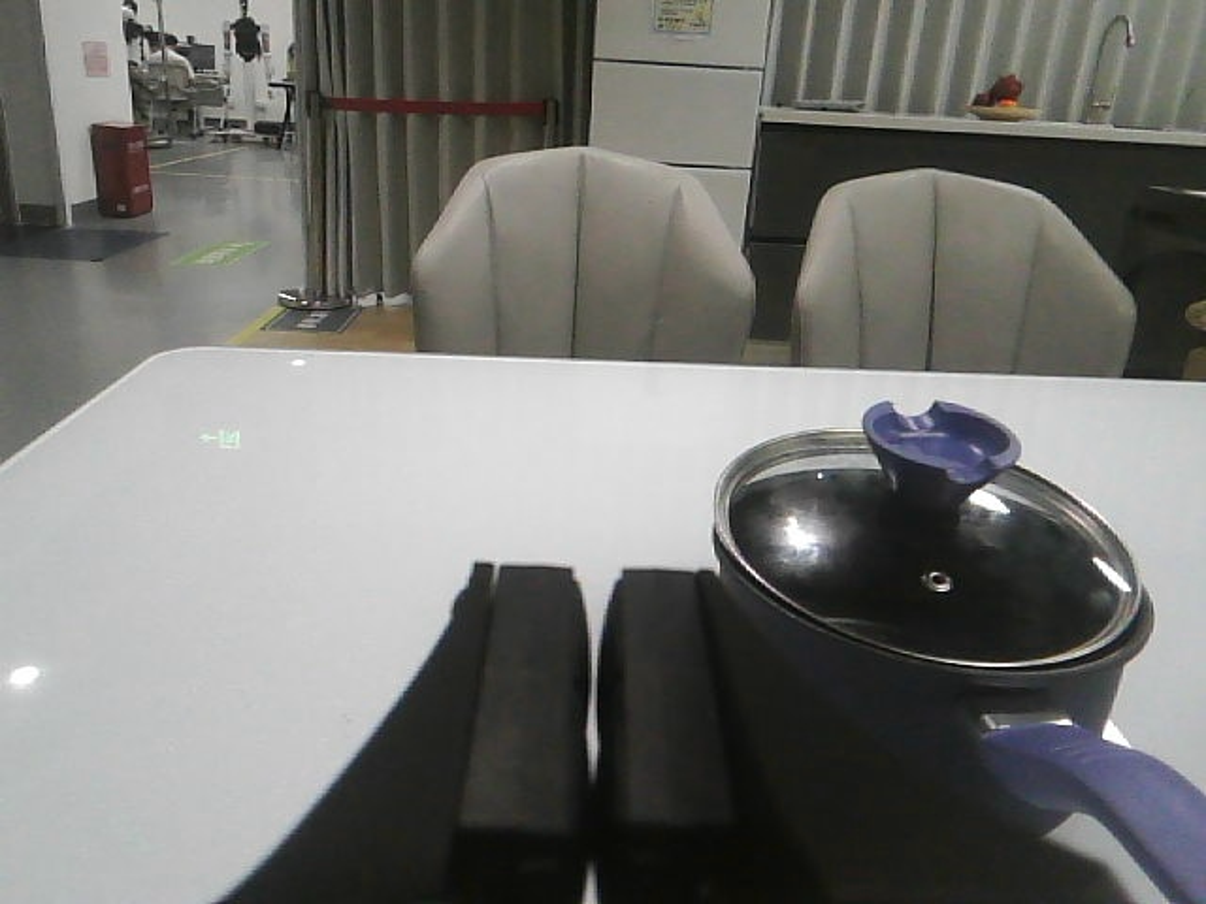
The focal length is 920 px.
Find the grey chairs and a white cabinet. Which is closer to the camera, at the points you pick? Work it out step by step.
Grey chairs: pixel (581, 260), depth ≈ 136.5 cm
White cabinet: pixel (681, 81), depth ≈ 298.1 cm
Depths: 136.5 < 298.1
Answer: grey chairs
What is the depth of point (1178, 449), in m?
0.767
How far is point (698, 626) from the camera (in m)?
0.102
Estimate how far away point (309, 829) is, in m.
0.071
